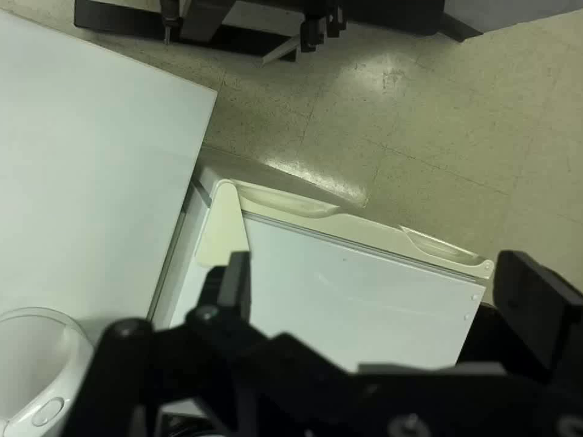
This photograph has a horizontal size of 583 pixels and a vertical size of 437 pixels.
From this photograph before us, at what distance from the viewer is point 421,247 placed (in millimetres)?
718

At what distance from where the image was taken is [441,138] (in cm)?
175.9

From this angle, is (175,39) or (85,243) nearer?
(85,243)

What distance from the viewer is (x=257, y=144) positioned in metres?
1.56

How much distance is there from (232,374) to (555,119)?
2.17 metres

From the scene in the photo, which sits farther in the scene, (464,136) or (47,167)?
(464,136)

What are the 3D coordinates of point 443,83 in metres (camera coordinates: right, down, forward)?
(0.581, -0.517, 1.709)

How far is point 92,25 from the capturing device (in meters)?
1.25

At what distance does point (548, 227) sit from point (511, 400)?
2.22 metres

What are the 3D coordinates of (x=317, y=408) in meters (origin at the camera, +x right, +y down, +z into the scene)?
(0.005, 0.034, 0.079)

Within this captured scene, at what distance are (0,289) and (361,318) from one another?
1.823 feet

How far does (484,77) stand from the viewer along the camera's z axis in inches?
69.07

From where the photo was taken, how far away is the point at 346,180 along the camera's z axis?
168.2 cm

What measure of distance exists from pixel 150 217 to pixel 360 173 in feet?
3.65

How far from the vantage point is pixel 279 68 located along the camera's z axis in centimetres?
152.2

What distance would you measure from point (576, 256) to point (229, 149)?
5.571 feet

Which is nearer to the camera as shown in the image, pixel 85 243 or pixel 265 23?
pixel 85 243

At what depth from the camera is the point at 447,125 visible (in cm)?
175.4

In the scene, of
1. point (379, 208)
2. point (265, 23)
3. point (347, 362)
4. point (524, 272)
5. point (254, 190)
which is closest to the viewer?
point (524, 272)

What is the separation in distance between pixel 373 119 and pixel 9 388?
141.8 centimetres

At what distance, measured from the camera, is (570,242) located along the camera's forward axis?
2.06 metres

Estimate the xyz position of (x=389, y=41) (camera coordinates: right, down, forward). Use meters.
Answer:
(0.354, -0.640, 1.614)

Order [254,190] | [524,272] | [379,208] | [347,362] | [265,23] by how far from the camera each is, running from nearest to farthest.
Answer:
1. [524,272]
2. [254,190]
3. [347,362]
4. [265,23]
5. [379,208]
